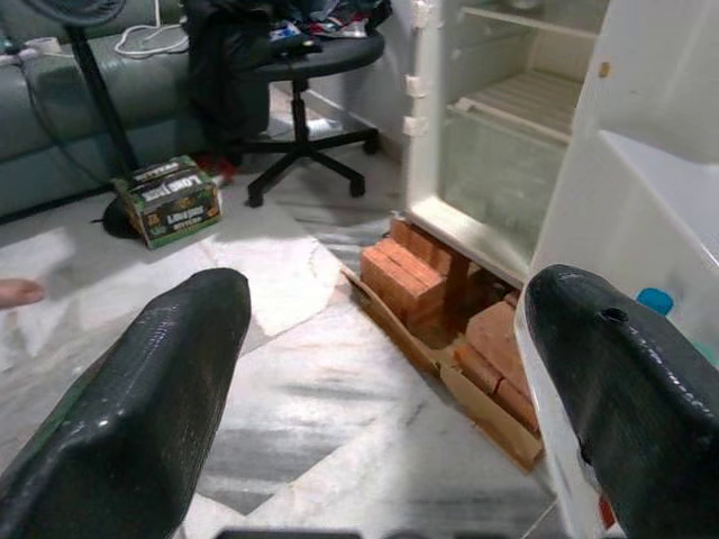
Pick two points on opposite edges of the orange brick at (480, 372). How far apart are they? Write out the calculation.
Physical span ≈ 10.6 cm
Opposite edges: (456, 348), (496, 388)
Span in pixels = √((496 - 456)² + (388 - 348)²) = 57 px
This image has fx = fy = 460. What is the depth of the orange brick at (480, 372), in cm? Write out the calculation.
Distance = focal length × physical span / span in pixels = 460 × 10.6 / 57 = 85.5 cm
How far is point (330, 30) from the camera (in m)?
1.24
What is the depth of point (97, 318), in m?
1.14
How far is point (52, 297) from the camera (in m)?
1.20
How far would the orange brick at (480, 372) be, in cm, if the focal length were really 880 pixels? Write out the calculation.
Distance = focal length × physical span / span in pixels = 880 × 10.6 / 57 = 163.6 cm
